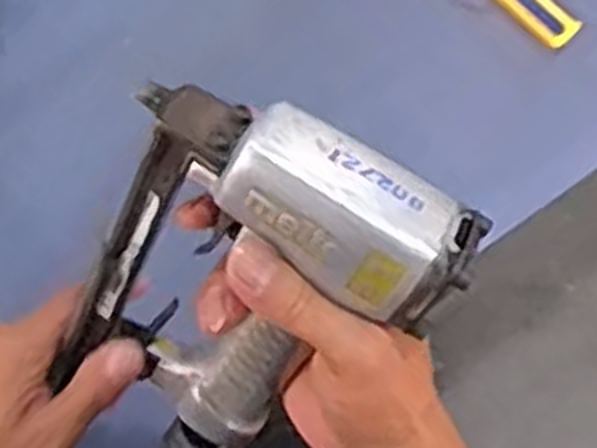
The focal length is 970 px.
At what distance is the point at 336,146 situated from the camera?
0.359m

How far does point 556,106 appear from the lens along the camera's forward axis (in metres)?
0.795

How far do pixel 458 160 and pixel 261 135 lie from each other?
467mm

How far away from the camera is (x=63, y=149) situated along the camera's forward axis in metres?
0.779

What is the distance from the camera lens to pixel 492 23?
79.2cm

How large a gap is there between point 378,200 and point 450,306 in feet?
4.122

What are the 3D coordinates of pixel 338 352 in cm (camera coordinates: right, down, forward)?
(1.4, 4.7, 36.9)

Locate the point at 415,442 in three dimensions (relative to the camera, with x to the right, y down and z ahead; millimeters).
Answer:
(44, 84, 400)

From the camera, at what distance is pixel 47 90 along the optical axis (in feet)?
2.510

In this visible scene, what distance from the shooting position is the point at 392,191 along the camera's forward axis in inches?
14.01

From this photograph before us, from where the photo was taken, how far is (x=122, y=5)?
78.2 centimetres

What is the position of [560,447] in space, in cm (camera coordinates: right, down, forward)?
(37.2, 31.7, 151.2)

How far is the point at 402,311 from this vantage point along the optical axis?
0.362 meters

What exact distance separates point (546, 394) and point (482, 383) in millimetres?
91

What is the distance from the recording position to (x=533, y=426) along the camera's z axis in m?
1.527
